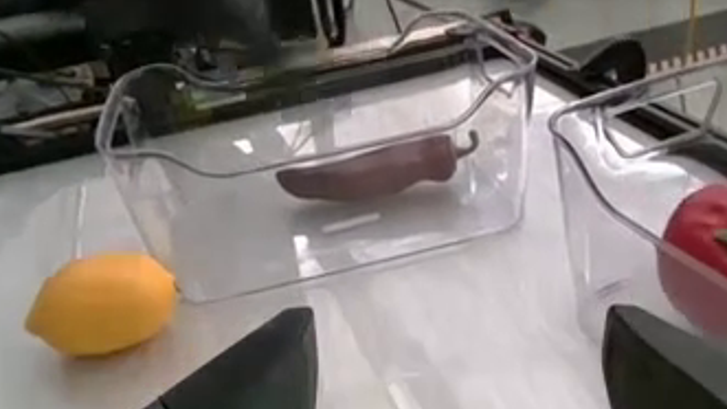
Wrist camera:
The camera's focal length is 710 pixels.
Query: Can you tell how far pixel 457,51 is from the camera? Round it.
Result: 74 centimetres
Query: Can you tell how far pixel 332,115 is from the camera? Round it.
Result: 69 centimetres
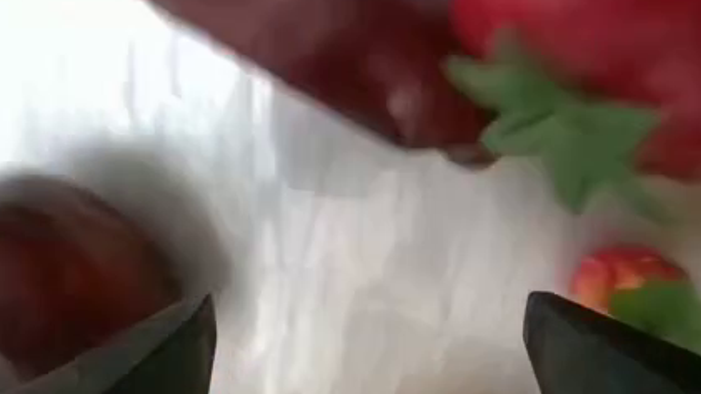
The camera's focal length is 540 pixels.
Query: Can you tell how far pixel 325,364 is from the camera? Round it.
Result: 16 centimetres
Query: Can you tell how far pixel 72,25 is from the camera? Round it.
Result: 14 centimetres
